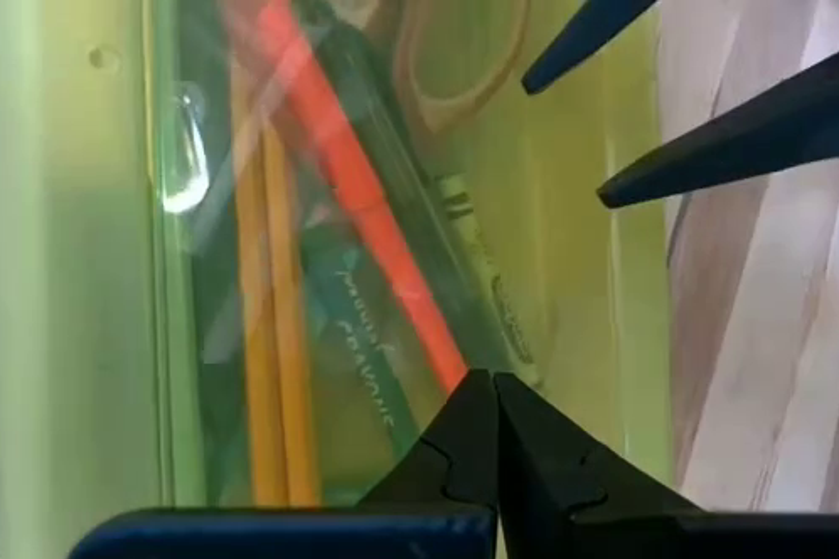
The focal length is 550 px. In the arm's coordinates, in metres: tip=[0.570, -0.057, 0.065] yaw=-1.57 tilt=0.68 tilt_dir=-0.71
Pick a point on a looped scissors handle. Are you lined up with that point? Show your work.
Looped scissors handle: at (464, 85)
Going straight down, the gripper lands at: (411, 399)
Offset right in the picture ≈ 0.014 m
Offset up in the picture ≈ 0.093 m
Picture right, in the arm's axes = (cos(yaw), sin(yaw)) = (cos(-1.57), sin(-1.57)) = (0.001, -1.000)
Picture up, in the arm's axes = (-sin(yaw), cos(yaw)) = (1.000, 0.001)
Move = offset right × picture right + offset up × picture up = 0.014 × (0.001, -1.000) + 0.093 × (1.000, 0.001) = (0.093, -0.014) m
Goal = tip + move = (0.570, -0.057) + (0.093, -0.014) = (0.663, -0.071) m
Length of the move = √(0.093² + (-0.014)²) = 0.094 m
Lined up (within 0.02 m)? 0.094 ≥ 0.02, so no
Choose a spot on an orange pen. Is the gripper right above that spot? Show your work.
Orange pen: at (364, 202)
Going straight down, the gripper lands at: (411, 399)
Offset right in the picture ≈ -0.016 m
Offset up in the picture ≈ 0.052 m
Picture right, in the arm's axes = (cos(yaw), sin(yaw)) = (cos(-1.57), sin(-1.57)) = (0.001, -1.000)
Picture up, in the arm's axes = (-sin(yaw), cos(yaw)) = (1.000, 0.001)
Move = offset right × picture right + offset up × picture up = -0.016 × (0.001, -1.000) + 0.052 × (1.000, 0.001) = (0.052, 0.016) m
Goal = tip + move = (0.570, -0.057) + (0.052, 0.016) = (0.622, -0.041) m
Length of the move = √(0.052² + 0.016²) = 0.054 m
Lined up (within 0.02 m)? 0.054 ≥ 0.02, so no
